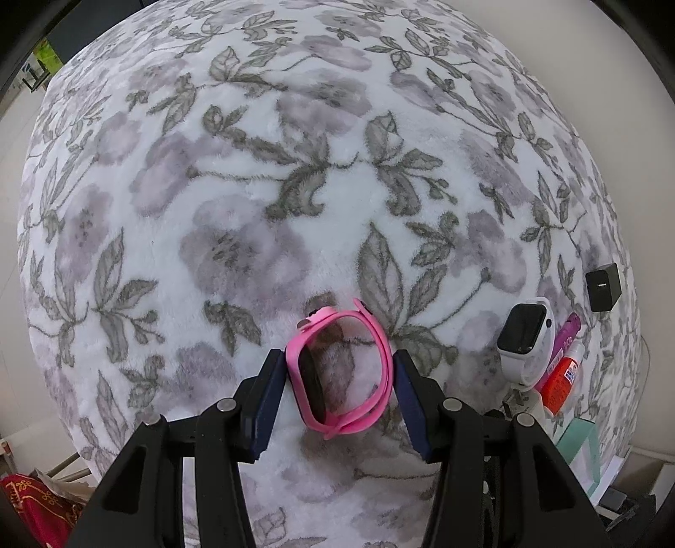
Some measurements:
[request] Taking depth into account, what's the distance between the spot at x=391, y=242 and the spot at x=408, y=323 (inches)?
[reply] around 1.9 in
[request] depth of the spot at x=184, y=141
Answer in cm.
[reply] around 13.1 cm
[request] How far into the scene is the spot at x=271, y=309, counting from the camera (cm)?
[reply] around 13.3 cm
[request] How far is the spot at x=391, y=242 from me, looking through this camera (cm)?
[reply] around 14.6 cm
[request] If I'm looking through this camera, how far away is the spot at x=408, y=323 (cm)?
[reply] around 14.4 cm
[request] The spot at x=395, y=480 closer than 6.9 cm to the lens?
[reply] no
